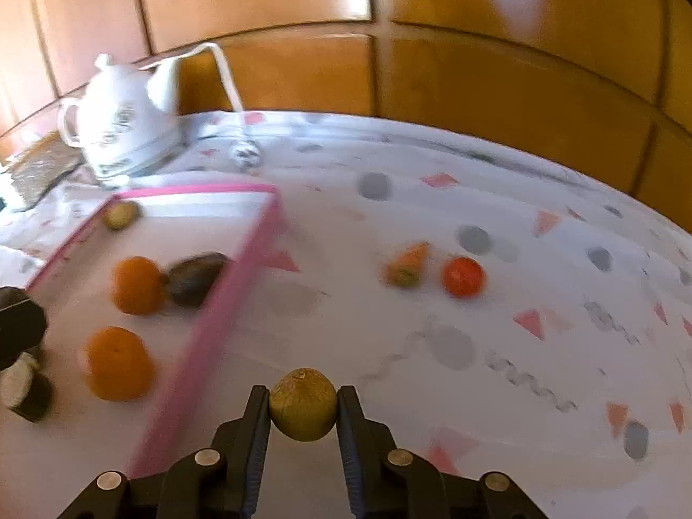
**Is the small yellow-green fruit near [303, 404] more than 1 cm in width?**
Yes.

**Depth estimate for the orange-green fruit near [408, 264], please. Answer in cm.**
Around 20.5 cm.

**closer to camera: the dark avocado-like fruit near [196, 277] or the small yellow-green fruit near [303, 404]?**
The small yellow-green fruit.

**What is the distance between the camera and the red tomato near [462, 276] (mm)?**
Around 194 mm.

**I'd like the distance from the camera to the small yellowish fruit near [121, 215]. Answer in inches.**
Around 11.0 in.

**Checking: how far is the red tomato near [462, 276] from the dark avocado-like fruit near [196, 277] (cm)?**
Around 16.7 cm.

